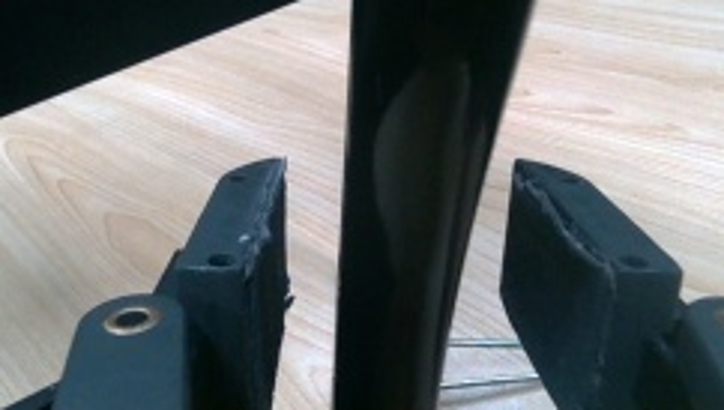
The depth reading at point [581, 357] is 8 centimeters.
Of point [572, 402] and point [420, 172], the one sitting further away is point [572, 402].
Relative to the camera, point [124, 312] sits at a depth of 7 centimeters.
